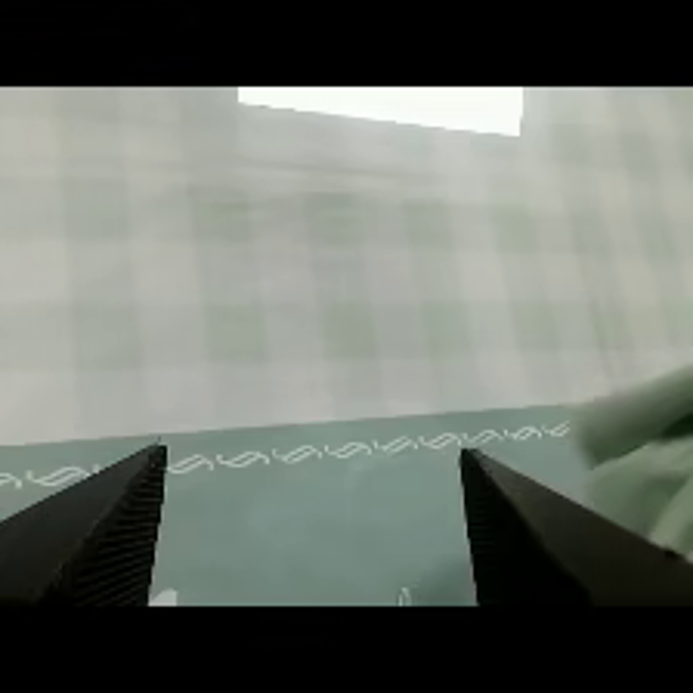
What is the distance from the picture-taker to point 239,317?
1.515ft

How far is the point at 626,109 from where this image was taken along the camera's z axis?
66.0 cm

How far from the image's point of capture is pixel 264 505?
0.436 m

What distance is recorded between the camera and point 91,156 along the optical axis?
1.484ft

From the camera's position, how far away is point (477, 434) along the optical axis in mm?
508

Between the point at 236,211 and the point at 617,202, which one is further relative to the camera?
the point at 617,202

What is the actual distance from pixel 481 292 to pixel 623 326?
0.133 metres

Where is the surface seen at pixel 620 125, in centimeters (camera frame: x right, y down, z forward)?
(26.0, -20.5, 65.1)

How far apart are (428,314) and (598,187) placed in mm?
217

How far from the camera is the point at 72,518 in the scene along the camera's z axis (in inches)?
3.59

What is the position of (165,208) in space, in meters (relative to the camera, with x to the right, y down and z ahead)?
(-0.098, -0.093, 0.462)

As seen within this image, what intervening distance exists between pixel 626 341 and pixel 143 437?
0.382m

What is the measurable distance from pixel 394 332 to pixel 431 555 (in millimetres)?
147

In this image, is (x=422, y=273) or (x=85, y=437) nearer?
(x=85, y=437)

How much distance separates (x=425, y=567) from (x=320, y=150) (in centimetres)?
29.0

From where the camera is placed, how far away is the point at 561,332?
56.1cm

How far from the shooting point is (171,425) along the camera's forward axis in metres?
0.427

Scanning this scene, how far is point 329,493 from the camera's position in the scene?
1.488 ft

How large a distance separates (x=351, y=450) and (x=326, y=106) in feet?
0.810

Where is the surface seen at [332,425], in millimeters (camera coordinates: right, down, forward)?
(6, 42, 467)

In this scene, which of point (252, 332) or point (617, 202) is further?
point (617, 202)
